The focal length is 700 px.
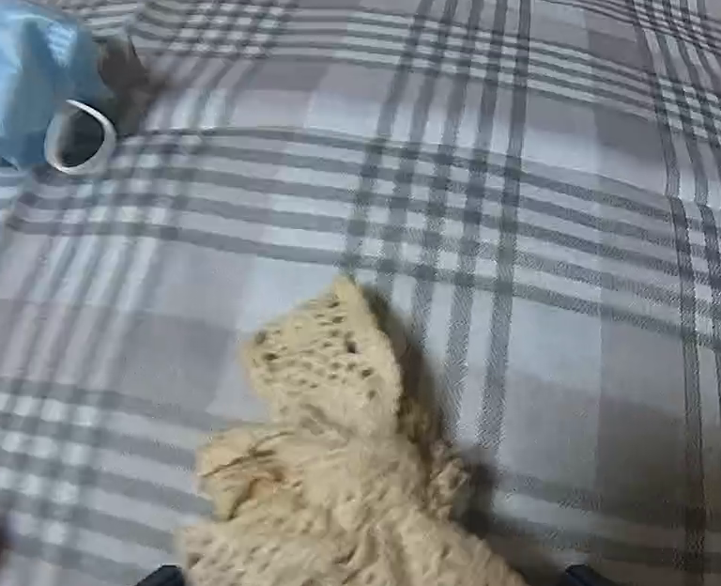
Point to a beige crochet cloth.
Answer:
(345,502)

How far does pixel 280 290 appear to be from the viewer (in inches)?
7.20

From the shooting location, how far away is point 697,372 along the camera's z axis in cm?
16.9

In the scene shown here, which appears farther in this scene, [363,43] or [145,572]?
[363,43]

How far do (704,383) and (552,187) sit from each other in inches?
2.88

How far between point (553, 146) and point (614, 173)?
0.83 inches

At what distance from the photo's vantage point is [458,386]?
0.165 metres

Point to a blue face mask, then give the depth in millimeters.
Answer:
(16, 79), 181 millimeters

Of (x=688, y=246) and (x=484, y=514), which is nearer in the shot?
(x=484, y=514)

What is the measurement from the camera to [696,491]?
150mm

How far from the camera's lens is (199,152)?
213 millimetres

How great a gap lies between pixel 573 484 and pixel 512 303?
50mm

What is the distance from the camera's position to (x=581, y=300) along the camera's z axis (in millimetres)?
180

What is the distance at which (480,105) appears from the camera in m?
0.227

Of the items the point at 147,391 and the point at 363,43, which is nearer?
the point at 147,391

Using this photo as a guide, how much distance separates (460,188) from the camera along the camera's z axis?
0.201 meters

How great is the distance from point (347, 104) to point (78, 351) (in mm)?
115

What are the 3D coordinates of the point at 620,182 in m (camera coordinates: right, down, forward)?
(0.080, -0.036, 0.208)

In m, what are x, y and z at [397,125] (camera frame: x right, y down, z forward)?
(0.011, -0.054, 0.219)
